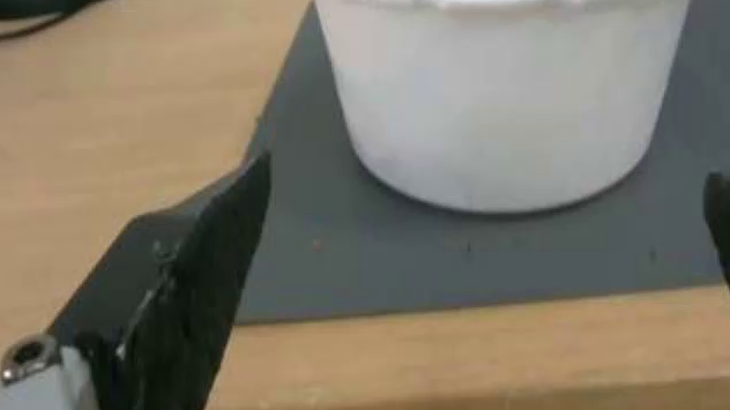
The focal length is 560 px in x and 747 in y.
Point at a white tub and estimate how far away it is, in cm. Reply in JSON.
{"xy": [501, 21], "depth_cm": 23.5}
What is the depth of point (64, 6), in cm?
60.3
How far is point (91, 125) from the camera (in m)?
0.405
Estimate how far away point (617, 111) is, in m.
0.274
